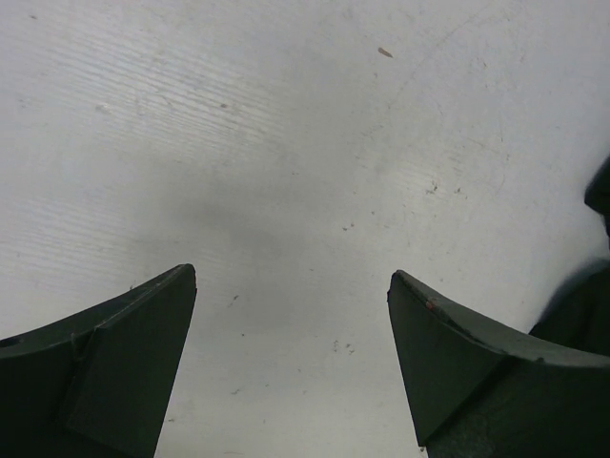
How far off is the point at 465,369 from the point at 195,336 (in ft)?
0.76

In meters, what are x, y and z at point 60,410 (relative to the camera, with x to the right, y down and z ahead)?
(-0.045, 0.033, 0.069)

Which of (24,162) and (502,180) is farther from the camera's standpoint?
(502,180)

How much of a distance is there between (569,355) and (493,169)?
0.29 meters

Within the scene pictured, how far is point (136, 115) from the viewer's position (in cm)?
22.9

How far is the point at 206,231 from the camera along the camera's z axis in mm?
258

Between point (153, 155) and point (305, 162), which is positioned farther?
point (305, 162)

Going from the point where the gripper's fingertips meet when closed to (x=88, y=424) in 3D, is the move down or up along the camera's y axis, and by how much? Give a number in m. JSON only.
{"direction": "down", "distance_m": 0.023}

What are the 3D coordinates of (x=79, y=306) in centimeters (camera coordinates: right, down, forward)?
(-14.6, 4.8, 24.3)

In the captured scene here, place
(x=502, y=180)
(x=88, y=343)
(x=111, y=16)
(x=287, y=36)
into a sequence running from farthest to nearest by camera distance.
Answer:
(x=502, y=180), (x=287, y=36), (x=111, y=16), (x=88, y=343)

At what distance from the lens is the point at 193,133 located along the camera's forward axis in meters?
0.24

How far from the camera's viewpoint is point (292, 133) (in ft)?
0.86

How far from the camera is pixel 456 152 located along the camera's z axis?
1.006ft

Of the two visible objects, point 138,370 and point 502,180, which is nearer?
point 138,370

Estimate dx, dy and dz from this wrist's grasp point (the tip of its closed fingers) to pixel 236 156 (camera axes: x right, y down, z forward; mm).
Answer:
(-40, -69, 104)

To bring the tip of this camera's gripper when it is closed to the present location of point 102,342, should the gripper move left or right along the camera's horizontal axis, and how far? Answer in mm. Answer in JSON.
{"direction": "left", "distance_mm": 39}

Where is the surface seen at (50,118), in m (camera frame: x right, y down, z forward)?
(-0.147, -0.067, 0.216)

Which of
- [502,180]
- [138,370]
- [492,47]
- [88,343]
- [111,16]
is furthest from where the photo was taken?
[502,180]

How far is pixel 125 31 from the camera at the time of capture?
0.714 feet

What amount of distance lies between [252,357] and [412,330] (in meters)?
0.20

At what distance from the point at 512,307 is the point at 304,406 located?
0.735ft

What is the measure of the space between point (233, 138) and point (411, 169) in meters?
0.14

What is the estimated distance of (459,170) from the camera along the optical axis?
1.024 feet

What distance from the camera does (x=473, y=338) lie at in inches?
3.12

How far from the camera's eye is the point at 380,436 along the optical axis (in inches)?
13.80

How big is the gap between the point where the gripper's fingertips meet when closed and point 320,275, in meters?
0.15

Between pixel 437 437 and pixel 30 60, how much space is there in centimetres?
26.3
